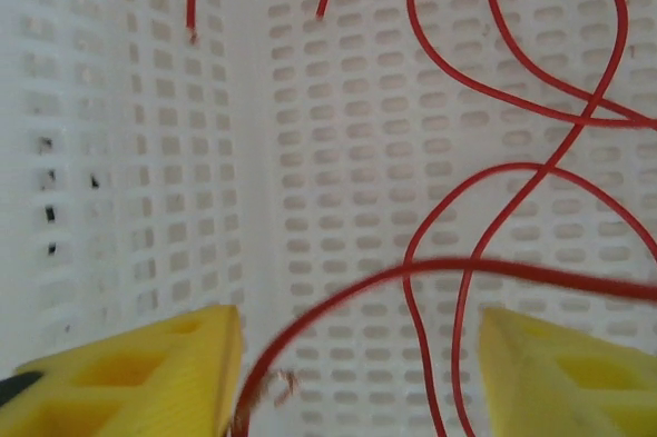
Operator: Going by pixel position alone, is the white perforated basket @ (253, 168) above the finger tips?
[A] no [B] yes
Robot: [B]
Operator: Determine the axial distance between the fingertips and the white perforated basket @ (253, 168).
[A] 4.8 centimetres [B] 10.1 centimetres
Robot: [B]
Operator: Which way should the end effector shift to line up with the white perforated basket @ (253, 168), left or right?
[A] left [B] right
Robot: [A]
